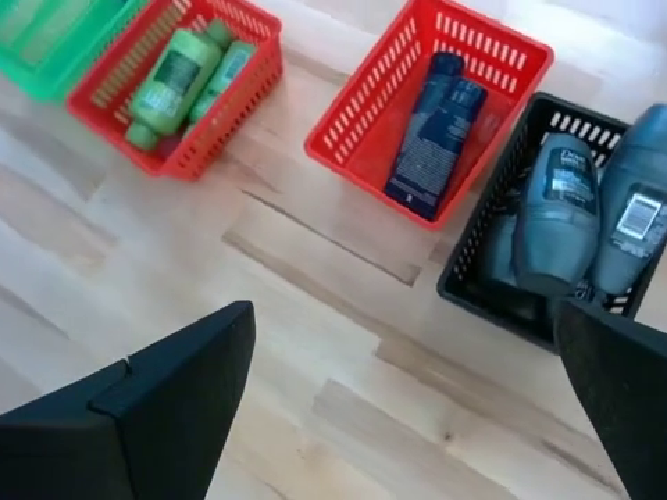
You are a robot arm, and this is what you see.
[request] Which has the larger distance to the camera, the surface at (530, 153) or the surface at (116, 327)?
[reply] surface at (116, 327)
[request] Is the surface at (539, 203) further away from the camera than the red basket at pixel (195, 146)? Yes or no?
[reply] no
[request] How far is the surface at (335, 67) from where the picture was taken (cm)?
[reply] 38.9
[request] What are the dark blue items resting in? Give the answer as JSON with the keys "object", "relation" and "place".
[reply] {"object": "dark blue items", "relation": "in", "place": "a red plastic basket"}
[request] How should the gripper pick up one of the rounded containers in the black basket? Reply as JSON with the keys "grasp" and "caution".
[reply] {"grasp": "close the fingers across the narrower sides of the container and lift straight up", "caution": "the surface is smooth and curved and others lie close by, so grip firmly without squeezing hard and avoid bumping the basket rim"}
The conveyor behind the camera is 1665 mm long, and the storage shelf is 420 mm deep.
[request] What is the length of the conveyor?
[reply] 1665 mm
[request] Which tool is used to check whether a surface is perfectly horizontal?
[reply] A spirit level
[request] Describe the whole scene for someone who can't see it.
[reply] Several plastic baskets sit on a pale wood-patterned surface, holding what look like toiletries that are roughly grouped by colour. Dark gripper fingers reach in from the bottom corners, with clear space between them and the baskets.
